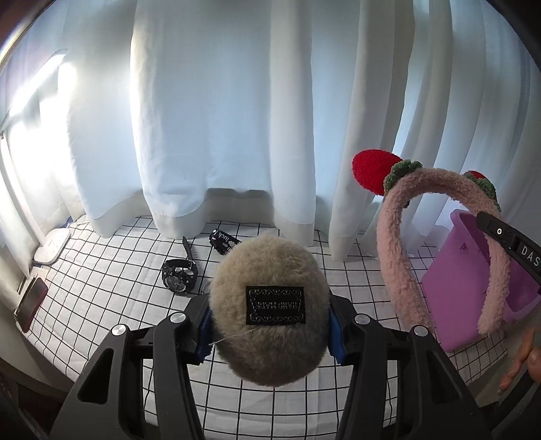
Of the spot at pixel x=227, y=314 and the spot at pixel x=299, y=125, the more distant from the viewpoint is the spot at pixel x=299, y=125.
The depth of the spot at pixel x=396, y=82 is 21 cm.
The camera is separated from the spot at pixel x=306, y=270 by 9 cm.
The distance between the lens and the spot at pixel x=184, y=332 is 7 cm.
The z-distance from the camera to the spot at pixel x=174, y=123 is 29 cm.
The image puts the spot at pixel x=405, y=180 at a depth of 15 cm.
